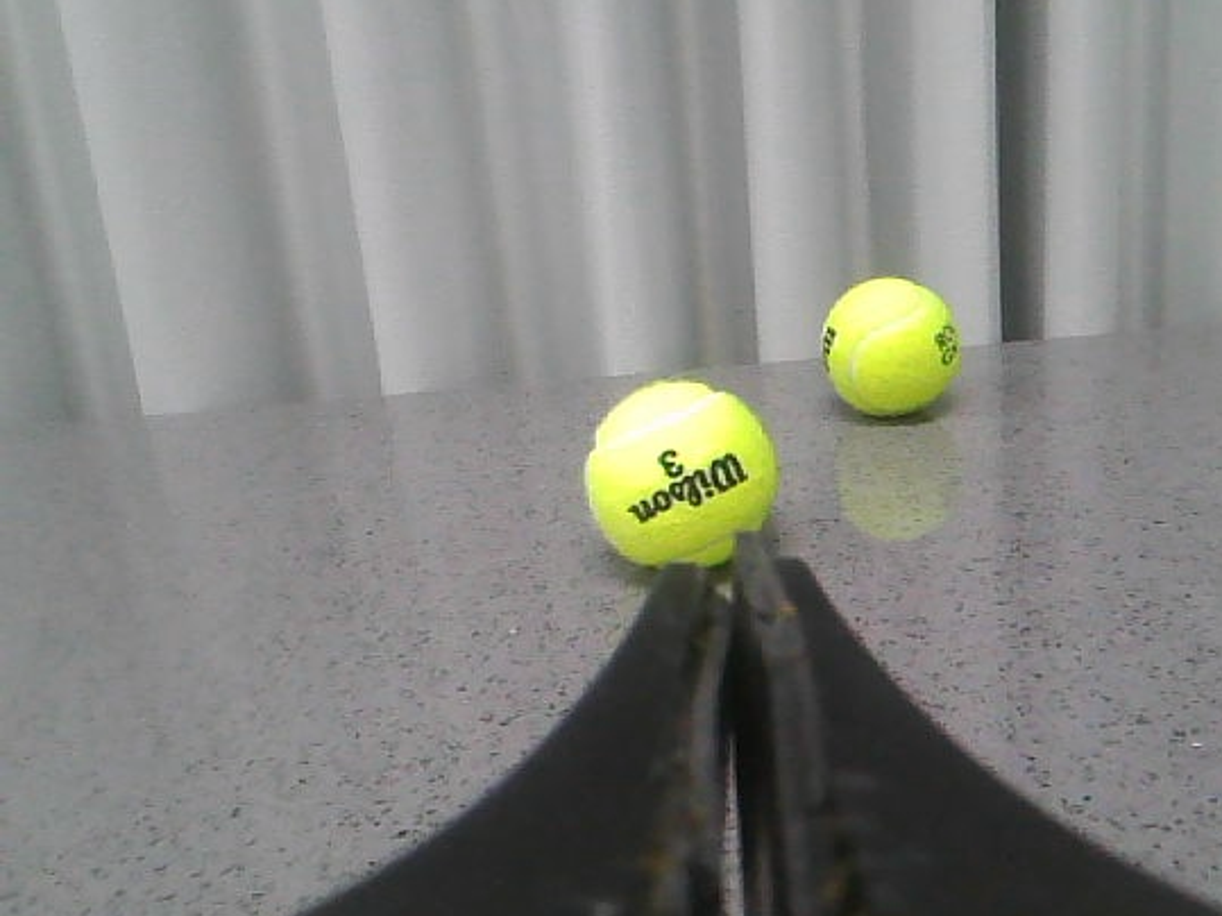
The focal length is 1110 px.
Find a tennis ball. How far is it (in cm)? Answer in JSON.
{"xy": [683, 459], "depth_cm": 37.4}
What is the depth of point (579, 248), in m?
0.666
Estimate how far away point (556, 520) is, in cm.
46.1
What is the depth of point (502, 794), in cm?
7.3
